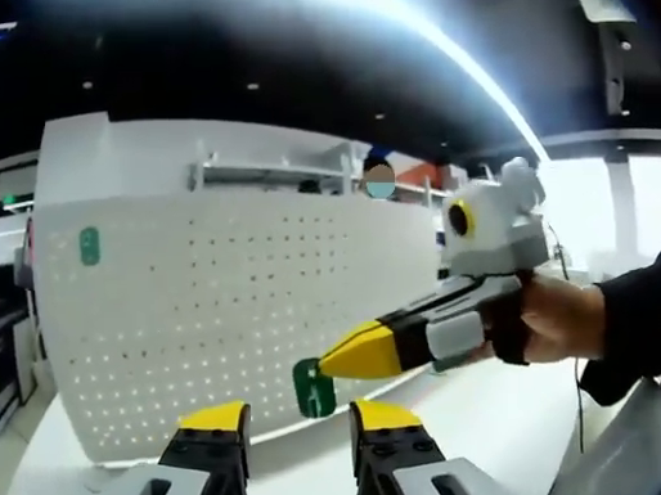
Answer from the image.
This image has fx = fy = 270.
**To grasp the small green tag at (313, 386), what opening width is needed, in centimetres? Roughly is fine.**
2 cm

**depth from camera for the pegboard
[centimetres] Roughly is fine.**
33 cm

**In the actual world, the pegboard at (212, 289) is how far from the small green tag at (313, 386), in centimetres? Roughly is fine.**
21 cm

